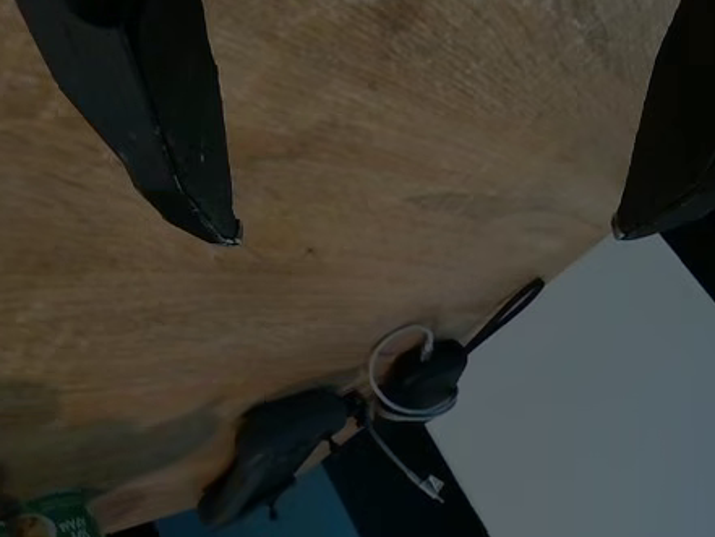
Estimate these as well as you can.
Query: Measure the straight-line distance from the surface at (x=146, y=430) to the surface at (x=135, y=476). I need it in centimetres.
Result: 10.8 centimetres
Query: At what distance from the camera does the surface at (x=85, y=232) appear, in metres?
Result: 0.219 metres
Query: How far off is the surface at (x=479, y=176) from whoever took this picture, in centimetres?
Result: 33.5 centimetres
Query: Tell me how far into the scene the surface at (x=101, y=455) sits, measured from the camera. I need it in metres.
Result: 0.441 metres
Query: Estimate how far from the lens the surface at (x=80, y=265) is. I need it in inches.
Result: 9.2 inches
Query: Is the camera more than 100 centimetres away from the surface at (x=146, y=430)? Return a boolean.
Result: false
